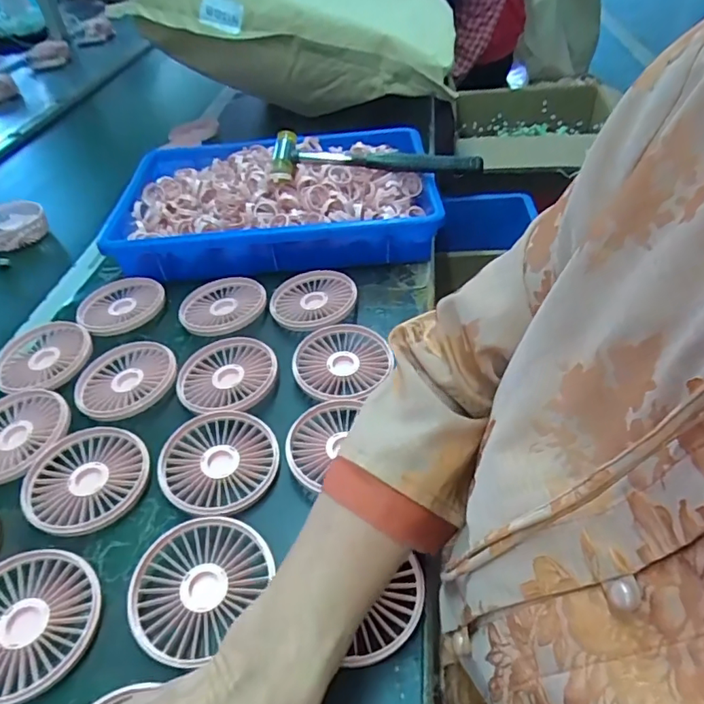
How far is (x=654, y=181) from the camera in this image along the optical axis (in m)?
0.205

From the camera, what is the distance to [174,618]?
0.321m

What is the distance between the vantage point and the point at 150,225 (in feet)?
1.946

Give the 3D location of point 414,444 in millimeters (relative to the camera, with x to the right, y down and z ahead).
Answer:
(34, 51, 286)

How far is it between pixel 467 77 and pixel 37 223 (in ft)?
4.323

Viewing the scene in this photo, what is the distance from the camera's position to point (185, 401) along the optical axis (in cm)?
44.7

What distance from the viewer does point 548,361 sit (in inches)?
9.23

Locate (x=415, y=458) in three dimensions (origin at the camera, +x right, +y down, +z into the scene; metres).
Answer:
(0.035, 0.058, 0.285)

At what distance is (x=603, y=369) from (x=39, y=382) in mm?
459

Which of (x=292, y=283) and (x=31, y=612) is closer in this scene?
(x=31, y=612)

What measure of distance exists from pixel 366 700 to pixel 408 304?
35.1 centimetres

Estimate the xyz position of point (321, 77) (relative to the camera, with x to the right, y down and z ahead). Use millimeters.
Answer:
(-46, -406, 774)

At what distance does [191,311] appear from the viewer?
20.83 inches

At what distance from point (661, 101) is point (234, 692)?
1.009 ft

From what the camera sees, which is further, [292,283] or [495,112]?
[495,112]

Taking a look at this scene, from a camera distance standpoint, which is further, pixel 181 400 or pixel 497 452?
pixel 181 400

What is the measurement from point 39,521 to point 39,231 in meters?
0.498

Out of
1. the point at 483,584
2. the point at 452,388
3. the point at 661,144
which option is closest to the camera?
the point at 661,144

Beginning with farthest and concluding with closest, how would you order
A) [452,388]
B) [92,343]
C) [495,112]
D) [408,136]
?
1. [495,112]
2. [408,136]
3. [92,343]
4. [452,388]

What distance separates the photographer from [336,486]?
0.293m

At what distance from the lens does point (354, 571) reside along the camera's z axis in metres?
0.259

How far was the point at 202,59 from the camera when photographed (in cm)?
79.3

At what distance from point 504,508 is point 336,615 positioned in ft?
0.309
